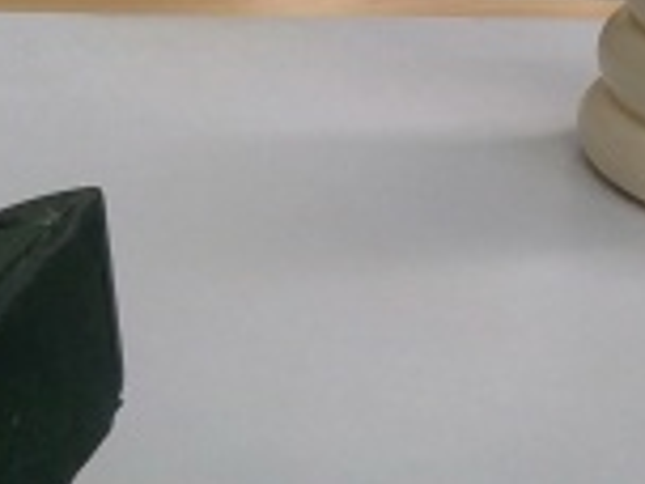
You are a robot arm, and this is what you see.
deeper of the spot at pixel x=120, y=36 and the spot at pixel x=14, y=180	spot at pixel x=120, y=36
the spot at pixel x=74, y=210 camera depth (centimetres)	9.2
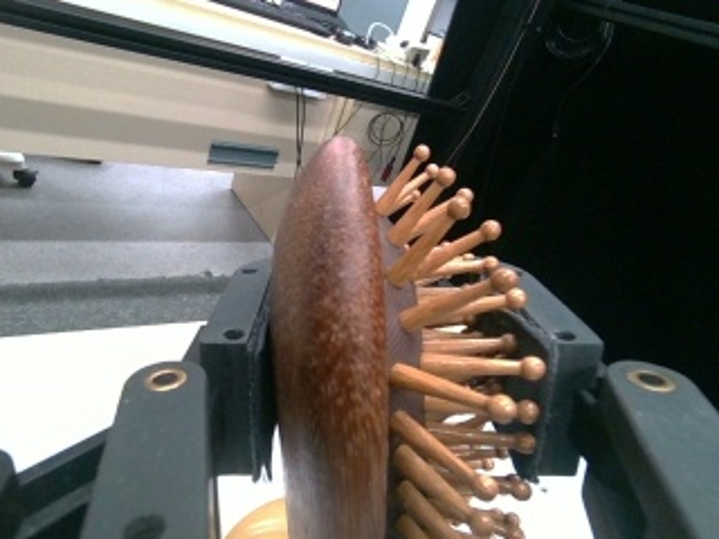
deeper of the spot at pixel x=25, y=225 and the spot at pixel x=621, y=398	spot at pixel x=25, y=225
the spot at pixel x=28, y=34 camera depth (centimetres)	97.8
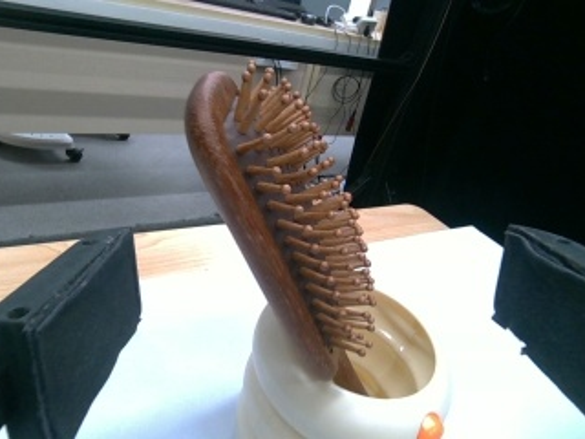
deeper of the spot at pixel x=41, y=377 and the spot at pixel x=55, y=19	spot at pixel x=55, y=19
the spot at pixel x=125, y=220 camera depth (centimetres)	144.4
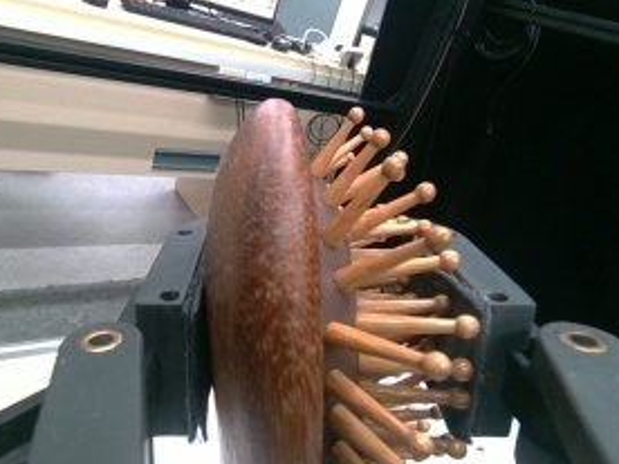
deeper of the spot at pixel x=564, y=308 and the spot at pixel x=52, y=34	spot at pixel x=564, y=308
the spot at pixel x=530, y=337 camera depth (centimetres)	8.3
